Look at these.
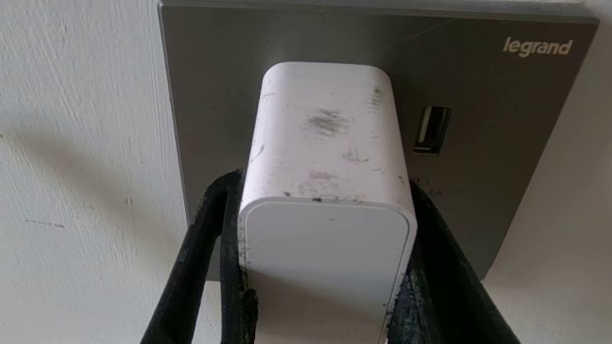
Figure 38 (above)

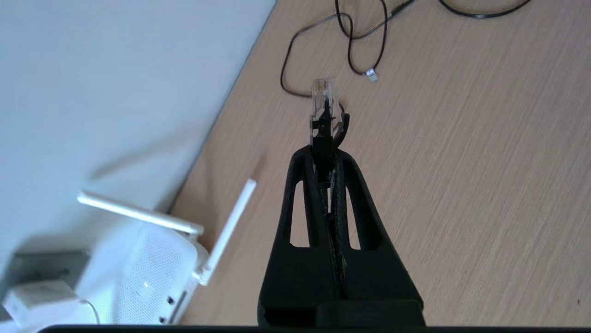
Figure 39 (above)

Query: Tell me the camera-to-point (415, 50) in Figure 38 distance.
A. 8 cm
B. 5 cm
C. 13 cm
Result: C
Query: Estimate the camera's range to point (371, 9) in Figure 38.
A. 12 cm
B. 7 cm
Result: A
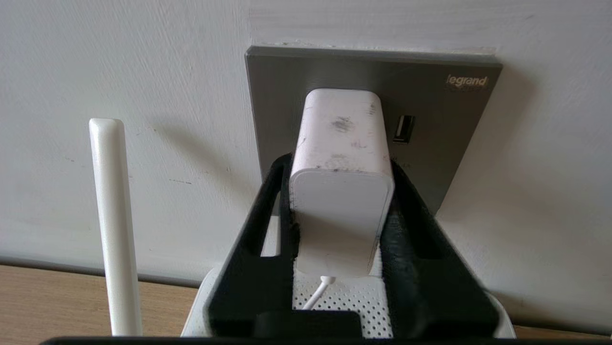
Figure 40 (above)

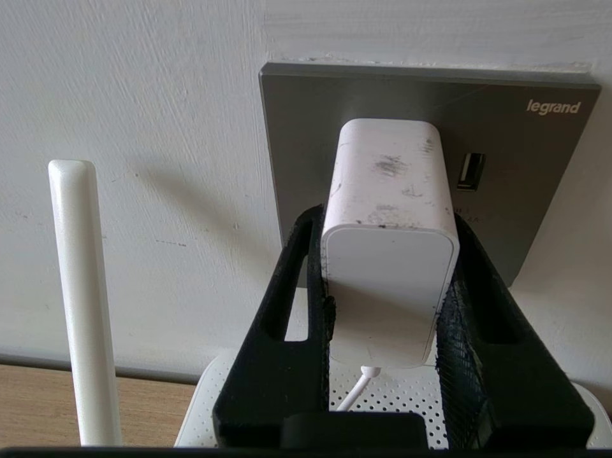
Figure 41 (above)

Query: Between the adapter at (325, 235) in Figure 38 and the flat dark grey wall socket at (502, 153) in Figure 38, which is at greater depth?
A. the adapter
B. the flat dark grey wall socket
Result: B
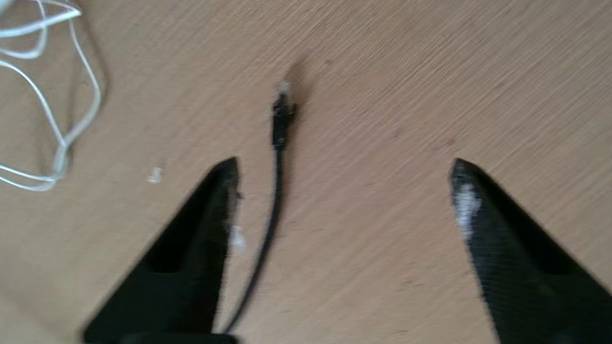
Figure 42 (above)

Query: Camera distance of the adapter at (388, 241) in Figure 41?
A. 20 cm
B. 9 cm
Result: B
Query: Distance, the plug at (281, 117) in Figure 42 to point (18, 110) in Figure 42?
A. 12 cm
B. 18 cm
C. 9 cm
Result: B
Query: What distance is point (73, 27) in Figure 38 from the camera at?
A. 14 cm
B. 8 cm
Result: A
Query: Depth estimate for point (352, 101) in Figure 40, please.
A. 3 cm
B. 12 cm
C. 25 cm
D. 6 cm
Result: B
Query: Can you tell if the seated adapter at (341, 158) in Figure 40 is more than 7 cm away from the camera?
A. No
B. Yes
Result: B
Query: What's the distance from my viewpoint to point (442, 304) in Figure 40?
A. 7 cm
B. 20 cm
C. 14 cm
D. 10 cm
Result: A
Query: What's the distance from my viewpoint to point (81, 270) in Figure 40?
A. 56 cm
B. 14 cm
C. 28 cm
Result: C
